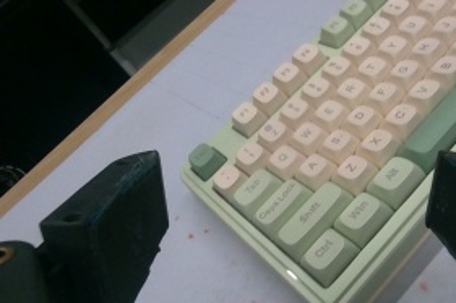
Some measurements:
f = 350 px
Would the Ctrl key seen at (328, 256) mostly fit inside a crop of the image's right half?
yes
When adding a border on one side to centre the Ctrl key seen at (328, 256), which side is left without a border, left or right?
left
